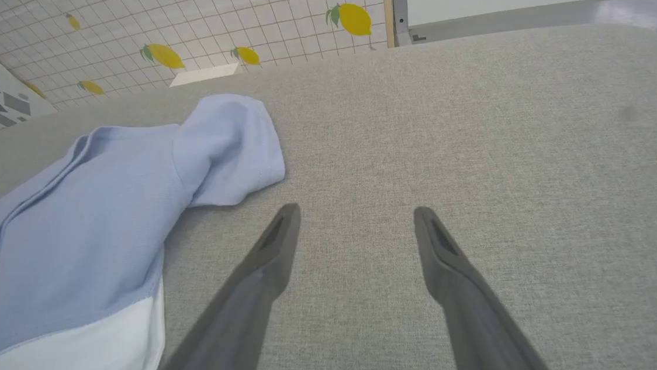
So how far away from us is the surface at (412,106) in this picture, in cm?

26.9 cm

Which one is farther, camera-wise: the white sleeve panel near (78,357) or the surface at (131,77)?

The surface at (131,77)

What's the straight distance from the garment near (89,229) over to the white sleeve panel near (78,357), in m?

0.081 m

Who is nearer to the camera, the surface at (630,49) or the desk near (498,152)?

The desk near (498,152)

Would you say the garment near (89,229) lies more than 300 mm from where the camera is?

No

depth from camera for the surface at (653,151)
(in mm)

193 mm

